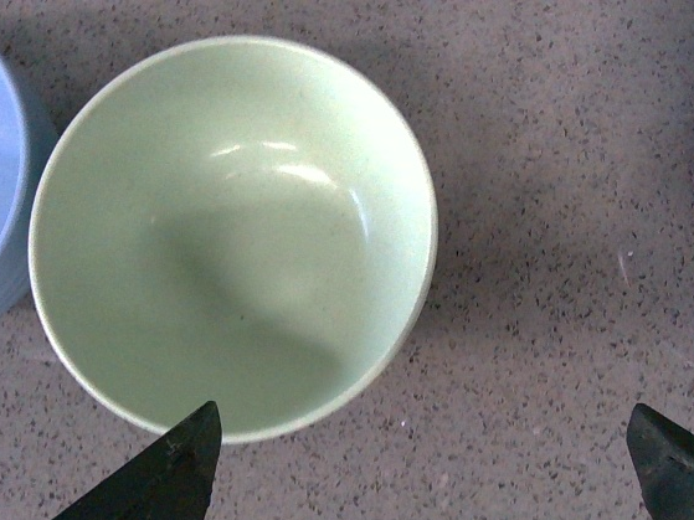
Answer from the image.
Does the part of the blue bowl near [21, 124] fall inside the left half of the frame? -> Yes.
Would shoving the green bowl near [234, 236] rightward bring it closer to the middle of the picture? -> Yes.
